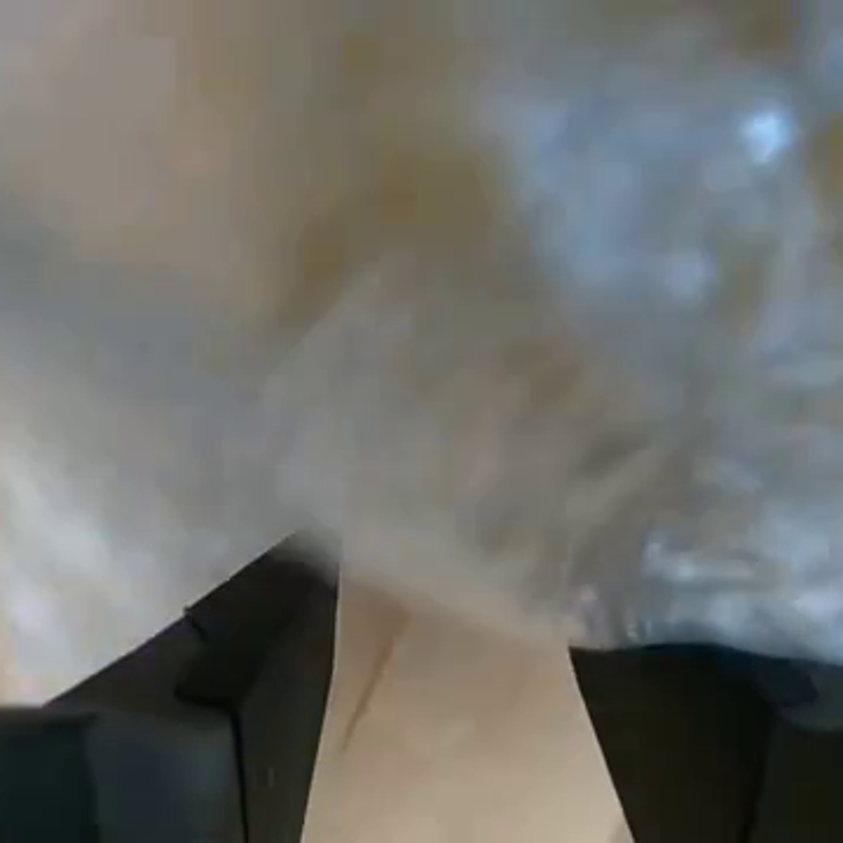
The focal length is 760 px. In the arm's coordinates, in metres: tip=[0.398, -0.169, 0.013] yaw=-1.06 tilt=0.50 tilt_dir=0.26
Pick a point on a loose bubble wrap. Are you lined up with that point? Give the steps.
Loose bubble wrap: pixel (403, 446)
Where the gripper would land: (444, 558)
Error right in the picture ≈ -0.006 m
Error up in the picture ≈ 0.017 m
Picture right, in the arm's axes = (cos(yaw), sin(yaw)) = (cos(-1.06), sin(-1.06)) = (0.489, -0.872)
Picture up, in the arm's axes = (-sin(yaw), cos(yaw)) = (0.872, 0.489)
Move = error right × picture right + error up × picture up = -0.006 × (0.489, -0.872) + 0.017 × (0.872, 0.489) = (0.012, 0.014) m
New position = tip + move = (0.398, -0.169) + (0.012, 0.014) = (0.410, -0.155) m
Length of the move = √(0.012² + 0.014²) = 0.018 m
Lined up (within 0.02 m)? 0.018 < 0.02, so yes
